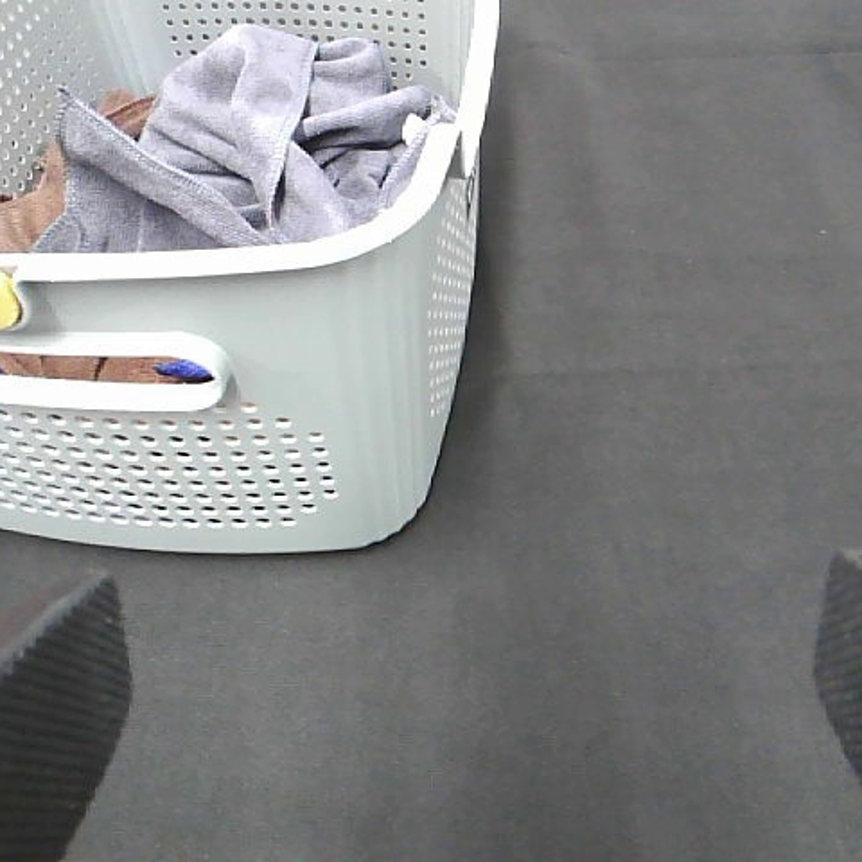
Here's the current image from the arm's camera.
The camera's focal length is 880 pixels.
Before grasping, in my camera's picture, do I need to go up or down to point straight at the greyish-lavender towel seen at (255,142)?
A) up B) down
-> A)
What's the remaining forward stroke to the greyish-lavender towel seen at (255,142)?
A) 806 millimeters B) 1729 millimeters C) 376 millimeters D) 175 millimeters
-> C)
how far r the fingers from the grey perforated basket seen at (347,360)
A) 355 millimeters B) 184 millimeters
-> B)
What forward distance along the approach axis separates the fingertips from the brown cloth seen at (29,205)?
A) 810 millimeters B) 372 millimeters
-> B)
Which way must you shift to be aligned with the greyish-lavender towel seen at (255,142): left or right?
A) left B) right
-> A)
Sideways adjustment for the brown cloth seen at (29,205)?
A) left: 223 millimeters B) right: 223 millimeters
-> A)
